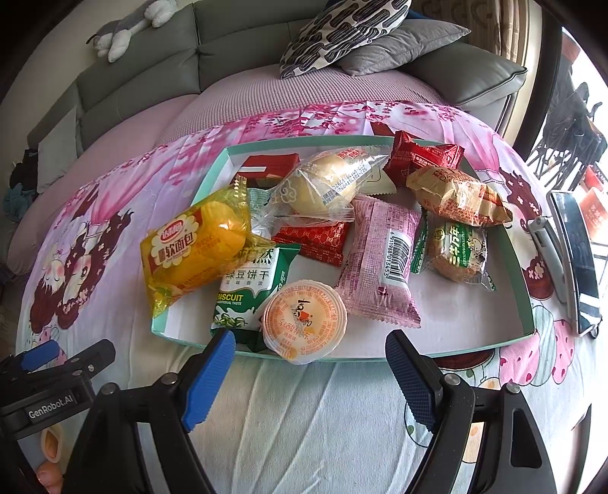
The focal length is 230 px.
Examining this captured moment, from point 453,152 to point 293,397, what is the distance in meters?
0.256

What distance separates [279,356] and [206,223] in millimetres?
92

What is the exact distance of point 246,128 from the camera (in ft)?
1.095

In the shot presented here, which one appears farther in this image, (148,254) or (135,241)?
(135,241)

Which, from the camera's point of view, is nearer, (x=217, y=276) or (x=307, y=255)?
(x=217, y=276)

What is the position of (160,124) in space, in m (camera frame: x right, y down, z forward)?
(-0.462, -0.448, 0.519)

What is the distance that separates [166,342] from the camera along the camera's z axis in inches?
6.59

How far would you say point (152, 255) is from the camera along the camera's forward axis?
13.5cm

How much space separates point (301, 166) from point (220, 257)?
0.089m

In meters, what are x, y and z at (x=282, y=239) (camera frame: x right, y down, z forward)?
(-0.021, -0.023, 0.185)

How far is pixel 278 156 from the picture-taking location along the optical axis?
23.0 cm

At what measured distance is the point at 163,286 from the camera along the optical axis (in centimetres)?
13.9

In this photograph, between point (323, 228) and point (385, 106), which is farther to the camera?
point (385, 106)

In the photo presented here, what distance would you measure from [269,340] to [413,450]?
12.3 cm

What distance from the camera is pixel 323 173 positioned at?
15.7cm

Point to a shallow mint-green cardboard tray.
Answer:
(526,300)

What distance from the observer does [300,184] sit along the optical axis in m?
0.156

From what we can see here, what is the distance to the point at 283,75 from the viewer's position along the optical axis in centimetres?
42.8
